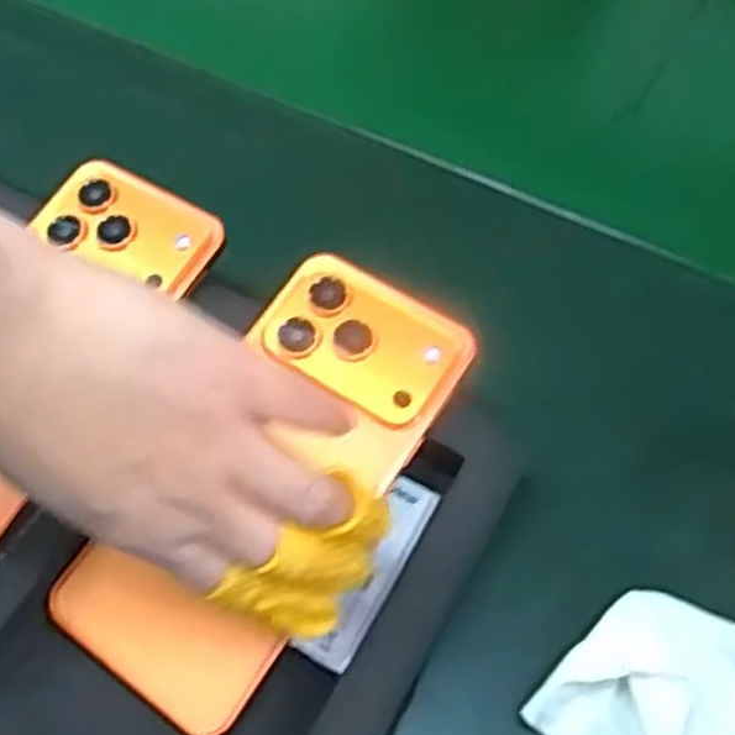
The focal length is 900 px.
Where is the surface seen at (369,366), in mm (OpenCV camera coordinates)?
(0, -1, 329)

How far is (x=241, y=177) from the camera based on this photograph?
0.462m

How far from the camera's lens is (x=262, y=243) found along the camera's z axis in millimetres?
461

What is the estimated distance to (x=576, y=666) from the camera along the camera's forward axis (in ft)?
1.002

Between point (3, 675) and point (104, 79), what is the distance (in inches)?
12.31

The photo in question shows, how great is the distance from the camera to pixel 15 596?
293 mm

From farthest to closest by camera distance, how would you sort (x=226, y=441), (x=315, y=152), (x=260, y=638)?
(x=315, y=152) > (x=260, y=638) > (x=226, y=441)

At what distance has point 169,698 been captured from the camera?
29.1 centimetres

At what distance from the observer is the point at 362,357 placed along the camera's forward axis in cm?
33.0

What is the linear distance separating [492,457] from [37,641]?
16.6 cm

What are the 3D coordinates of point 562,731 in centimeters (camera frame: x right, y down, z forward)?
(6.2, 11.6, 30.5)

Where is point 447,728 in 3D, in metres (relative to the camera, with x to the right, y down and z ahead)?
(0.025, 0.117, 0.309)

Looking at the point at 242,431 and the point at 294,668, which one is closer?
the point at 242,431

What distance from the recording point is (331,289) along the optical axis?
1.114 ft

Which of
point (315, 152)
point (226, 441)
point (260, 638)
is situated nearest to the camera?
point (226, 441)

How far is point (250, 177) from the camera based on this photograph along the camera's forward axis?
461 millimetres

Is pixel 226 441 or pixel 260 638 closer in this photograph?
pixel 226 441

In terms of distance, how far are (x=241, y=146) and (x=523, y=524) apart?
24.3 cm

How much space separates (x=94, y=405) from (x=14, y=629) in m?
0.120

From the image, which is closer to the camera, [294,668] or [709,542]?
[294,668]

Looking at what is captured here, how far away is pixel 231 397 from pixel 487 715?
149 mm

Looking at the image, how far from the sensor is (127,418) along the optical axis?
0.227m

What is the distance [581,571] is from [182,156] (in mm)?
287
